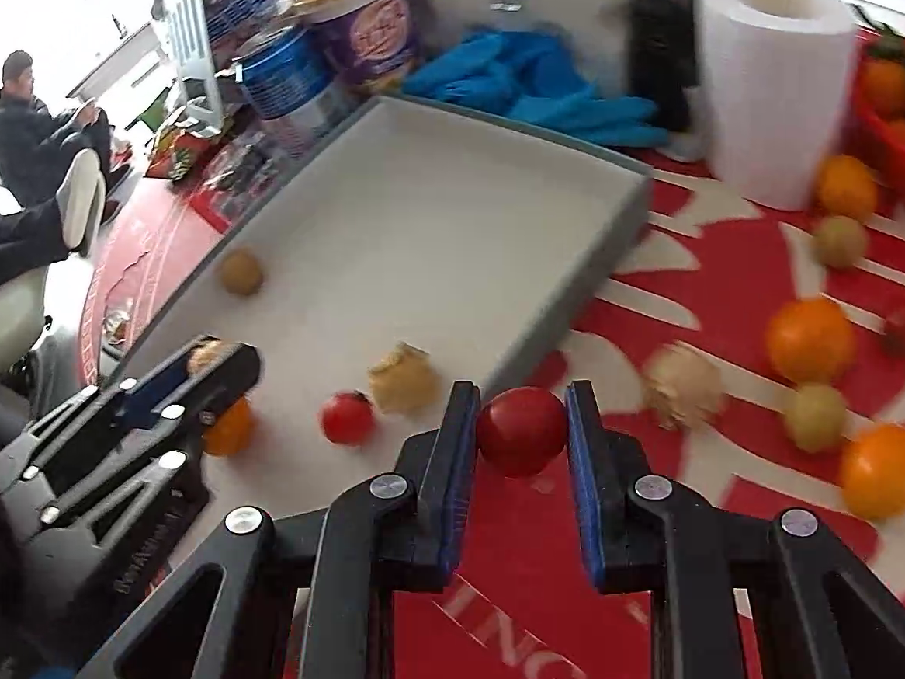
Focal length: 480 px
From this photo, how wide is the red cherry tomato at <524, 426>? 2.2 centimetres
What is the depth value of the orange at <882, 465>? 11.5 centimetres
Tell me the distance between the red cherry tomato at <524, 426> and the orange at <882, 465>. 12.2 centimetres
